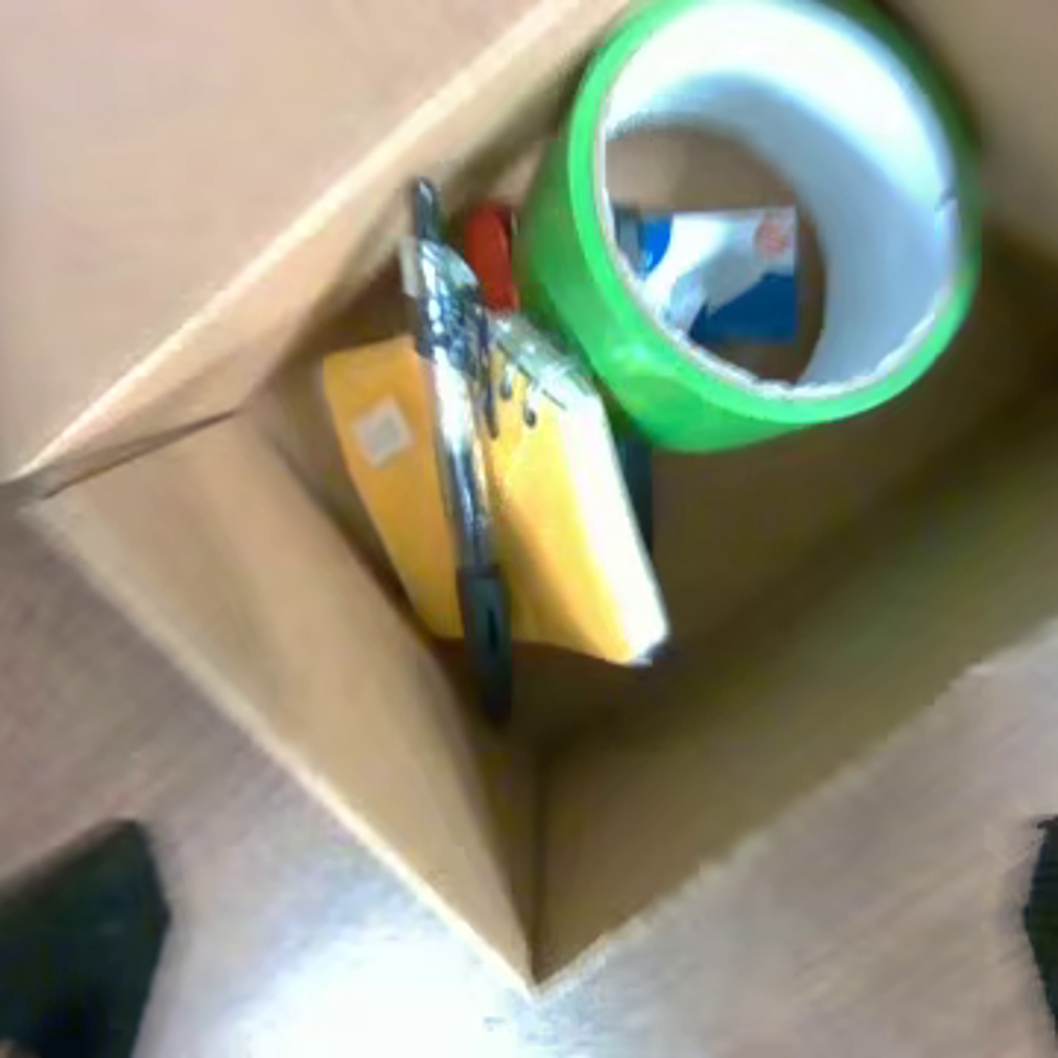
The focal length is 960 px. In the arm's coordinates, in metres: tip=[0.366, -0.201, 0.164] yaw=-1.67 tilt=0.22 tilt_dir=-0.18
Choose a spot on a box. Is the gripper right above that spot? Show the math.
Box: pixel (33, 221)
Where the gripper would land: (593, 562)
Offset right in the image ≈ -0.095 m
Offset up in the image ≈ 0.067 m
Image right, in the arm's axes = (cos(yaw), sin(yaw)) = (cos(-1.67), sin(-1.67)) = (-0.099, -0.995)
Image up, in the arm's axes = (-sin(yaw), cos(yaw)) = (0.995, -0.099)
Move = offset right × image right + offset up × image up = -0.095 × (-0.099, -0.995) + 0.067 × (0.995, -0.099) = (0.076, 0.088) m
Target = tip + move = (0.366, -0.201) + (0.076, 0.088) = (0.442, -0.113) m
Distance to move = √(0.076² + 0.088²) = 0.116 m
Lined up (within 0.02 m)? 0.116 ≥ 0.02, so no
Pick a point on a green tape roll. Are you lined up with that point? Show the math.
Green tape roll: pixel (792, 74)
Where the gripper would land: (593, 562)
Offset right in the image ≈ 0.041 m
Offset up in the image ≈ 0.103 m
Image right, in the arm's axes = (cos(yaw), sin(yaw)) = (cos(-1.67), sin(-1.67)) = (-0.099, -0.995)
Image up, in the arm's axes = (-sin(yaw), cos(yaw)) = (0.995, -0.099)
Move = offset right × image right + offset up × image up = 0.041 × (-0.099, -0.995) + 0.103 × (0.995, -0.099) = (0.098, -0.051) m
Target = tip + move = (0.366, -0.201) + (0.098, -0.051) = (0.464, -0.252) m
Distance to move = √(0.098² + (-0.051)²) = 0.110 m
Lined up (within 0.02 m)? 0.110 ≥ 0.02, so no
